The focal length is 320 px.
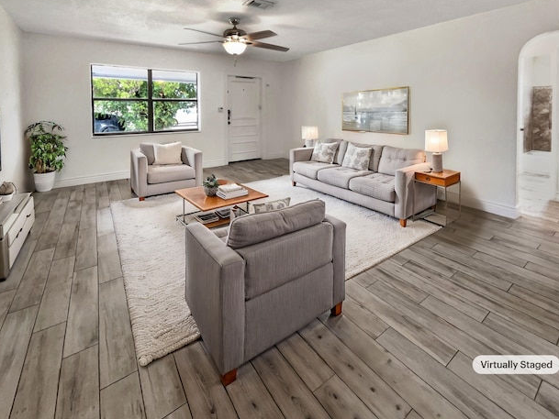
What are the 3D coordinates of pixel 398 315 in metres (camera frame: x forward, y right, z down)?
(2.19, 0.82, 0.73)

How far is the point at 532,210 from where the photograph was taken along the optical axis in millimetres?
4286

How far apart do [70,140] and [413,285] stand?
600 centimetres

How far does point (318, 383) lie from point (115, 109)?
249 inches

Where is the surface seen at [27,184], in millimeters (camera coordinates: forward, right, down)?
(5286, -4111, -404)

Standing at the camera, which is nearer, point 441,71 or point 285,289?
point 285,289

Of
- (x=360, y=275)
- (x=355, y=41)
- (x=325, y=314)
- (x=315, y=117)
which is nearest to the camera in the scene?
(x=325, y=314)

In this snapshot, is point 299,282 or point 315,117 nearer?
point 299,282

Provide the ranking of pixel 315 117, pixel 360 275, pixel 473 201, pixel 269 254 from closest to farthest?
pixel 269 254, pixel 360 275, pixel 473 201, pixel 315 117

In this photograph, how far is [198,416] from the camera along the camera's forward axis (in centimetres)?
148

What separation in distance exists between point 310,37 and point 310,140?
1.78 metres

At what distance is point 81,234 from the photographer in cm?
362

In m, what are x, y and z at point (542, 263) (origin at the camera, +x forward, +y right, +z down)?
(2.86, 2.38, 0.49)

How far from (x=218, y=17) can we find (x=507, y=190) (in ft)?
14.5

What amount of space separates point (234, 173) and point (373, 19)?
3.74 m

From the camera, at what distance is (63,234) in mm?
3604

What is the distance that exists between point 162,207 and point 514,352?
13.4ft

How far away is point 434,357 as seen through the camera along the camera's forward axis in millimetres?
1820

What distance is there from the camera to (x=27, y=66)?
518 centimetres

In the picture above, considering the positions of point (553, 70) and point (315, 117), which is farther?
point (315, 117)

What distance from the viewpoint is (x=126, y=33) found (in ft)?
16.9

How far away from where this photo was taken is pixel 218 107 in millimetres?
7262

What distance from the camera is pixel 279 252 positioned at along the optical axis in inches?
68.0
